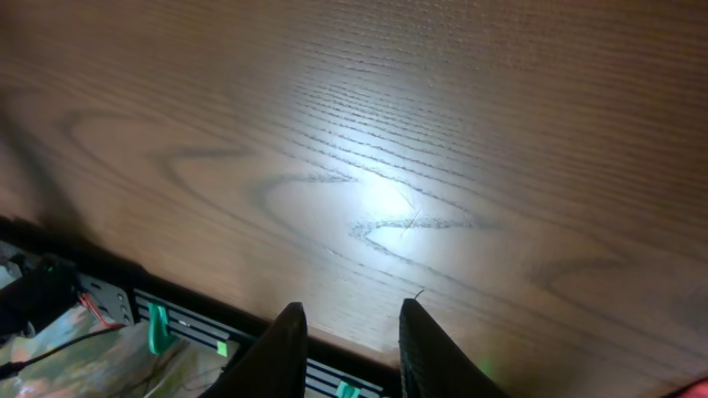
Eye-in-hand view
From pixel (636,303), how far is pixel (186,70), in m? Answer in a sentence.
From pixel (636,303) to pixel (186,70) it is 0.371m.
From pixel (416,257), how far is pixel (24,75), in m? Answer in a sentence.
From pixel (416,257) to pixel (24,75) it is 0.392m.
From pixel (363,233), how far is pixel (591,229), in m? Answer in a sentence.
From pixel (363,233) to pixel (591,229) it is 0.161m.
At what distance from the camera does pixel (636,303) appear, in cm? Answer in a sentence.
The estimated depth of pixel (636,303) from the camera is 25.1cm.
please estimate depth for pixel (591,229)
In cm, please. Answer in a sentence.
Relative to the camera, pixel (591,229) sits at a depth of 23.6cm.
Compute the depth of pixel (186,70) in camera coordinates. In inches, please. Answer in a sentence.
Looking through the camera, pixel (186,70) is about 10.8in away.
